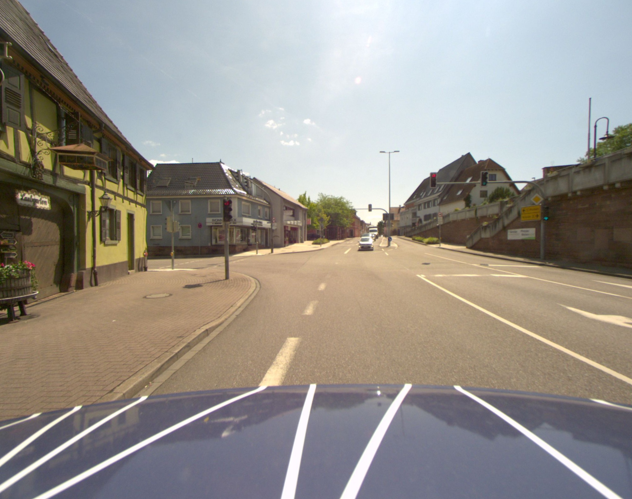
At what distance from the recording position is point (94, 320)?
20.7ft

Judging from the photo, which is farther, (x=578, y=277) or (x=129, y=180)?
(x=129, y=180)

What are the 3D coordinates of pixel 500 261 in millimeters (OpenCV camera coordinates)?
(13300, 835, 20400)

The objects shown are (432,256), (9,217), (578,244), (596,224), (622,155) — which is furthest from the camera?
(432,256)

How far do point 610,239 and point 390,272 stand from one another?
10929mm

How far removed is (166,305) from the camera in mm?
7617

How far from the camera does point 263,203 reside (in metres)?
36.5

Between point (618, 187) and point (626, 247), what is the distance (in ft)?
9.15

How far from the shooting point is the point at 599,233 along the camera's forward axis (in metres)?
14.6

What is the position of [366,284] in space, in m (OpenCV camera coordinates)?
(1.86, 1.29, 10.42)

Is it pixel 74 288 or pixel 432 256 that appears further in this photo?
pixel 432 256

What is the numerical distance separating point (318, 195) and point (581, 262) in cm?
5338

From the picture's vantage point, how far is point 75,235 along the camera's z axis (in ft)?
31.3

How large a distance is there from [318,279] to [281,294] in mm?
3488

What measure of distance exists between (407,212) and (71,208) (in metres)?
75.4

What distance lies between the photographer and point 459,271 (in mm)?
13908

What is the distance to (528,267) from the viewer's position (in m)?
16.8

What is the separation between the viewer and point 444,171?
210ft

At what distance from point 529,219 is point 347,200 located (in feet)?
157

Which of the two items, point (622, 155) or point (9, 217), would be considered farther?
point (622, 155)

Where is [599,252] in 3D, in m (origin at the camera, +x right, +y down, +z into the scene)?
(14.58, 0.16, 14.62)

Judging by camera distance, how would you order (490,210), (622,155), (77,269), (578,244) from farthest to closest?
(490,210) → (578,244) → (622,155) → (77,269)

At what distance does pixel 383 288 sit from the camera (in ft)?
32.0
